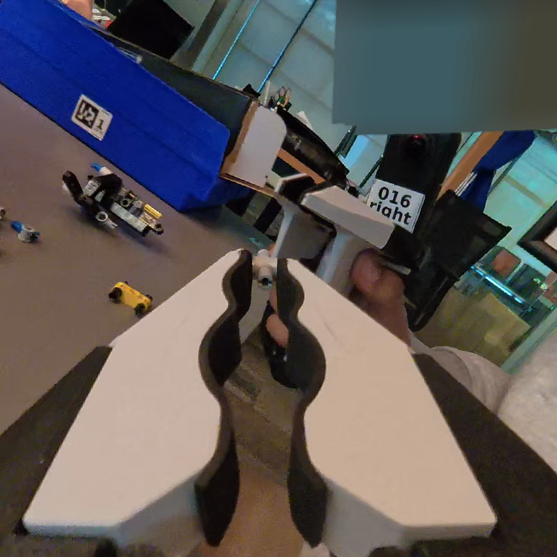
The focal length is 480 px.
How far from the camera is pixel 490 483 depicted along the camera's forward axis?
0.07 meters

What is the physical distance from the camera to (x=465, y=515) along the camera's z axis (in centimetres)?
6.4

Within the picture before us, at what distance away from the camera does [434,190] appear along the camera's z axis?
332 mm

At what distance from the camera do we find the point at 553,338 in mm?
249

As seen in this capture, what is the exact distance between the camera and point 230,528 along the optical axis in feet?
0.60

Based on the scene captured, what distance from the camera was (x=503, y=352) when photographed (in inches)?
166.41

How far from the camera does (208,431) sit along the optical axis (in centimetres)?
7.6

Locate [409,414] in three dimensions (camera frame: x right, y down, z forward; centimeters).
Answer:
(2.2, 2.3, 8.0)

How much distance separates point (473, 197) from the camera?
2662 mm

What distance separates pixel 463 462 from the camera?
71mm
